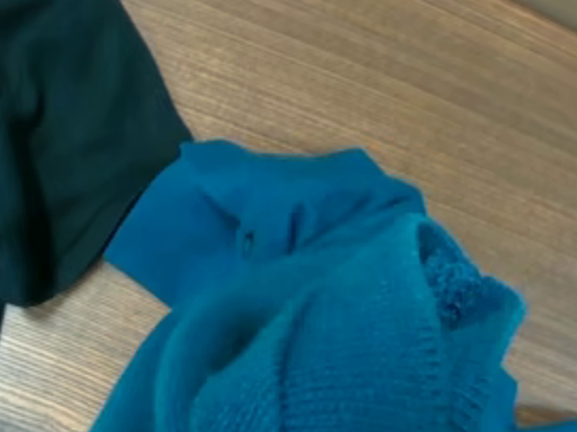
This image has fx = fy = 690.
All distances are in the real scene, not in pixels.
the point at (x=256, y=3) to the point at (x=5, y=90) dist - 16.8 cm.
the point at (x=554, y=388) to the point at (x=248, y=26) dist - 29.7 cm.
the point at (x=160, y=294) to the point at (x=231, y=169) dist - 8.0 cm.
